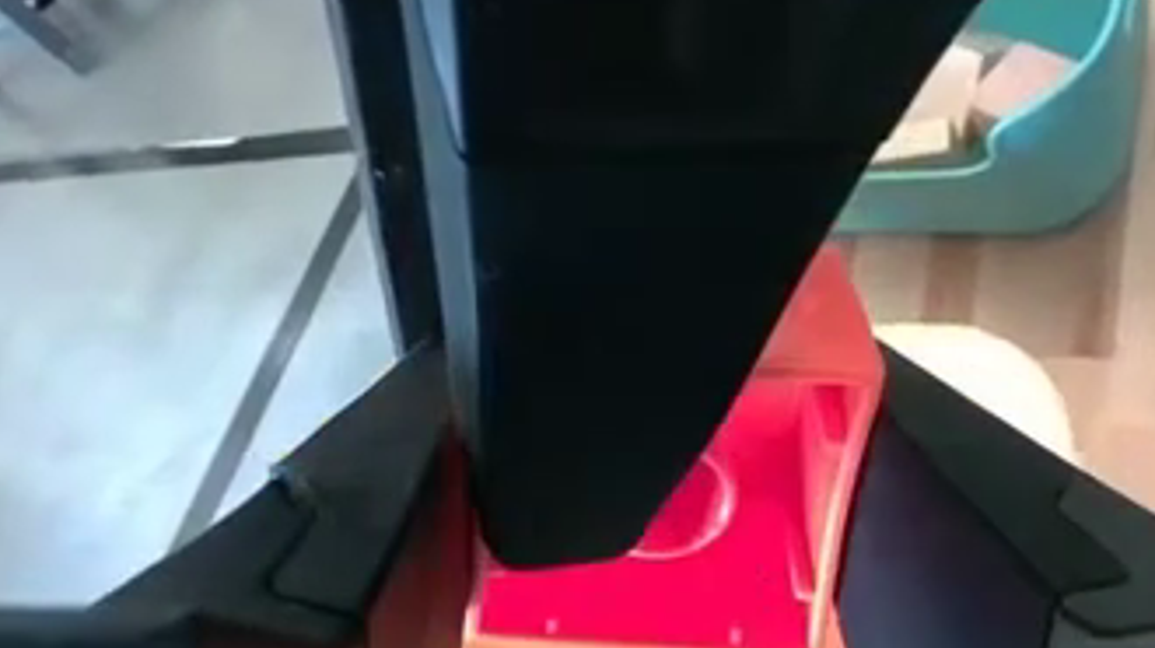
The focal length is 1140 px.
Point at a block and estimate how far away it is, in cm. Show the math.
Location: (1016, 68)
Opposite edges: (970, 109), (1055, 53)
Size in the image = sqrt((1055 - 970)^2 + (109 - 53)^2) = 102 px
Actual size ≈ 3.4 cm
Distance = focal length * actual size / size in the image = 1140 * 3.4 / 102 = 38.0 cm
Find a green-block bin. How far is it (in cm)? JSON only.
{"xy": [1065, 5], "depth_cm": 42.8}
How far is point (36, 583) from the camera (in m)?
1.97
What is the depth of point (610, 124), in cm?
6.4
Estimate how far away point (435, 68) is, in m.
0.06
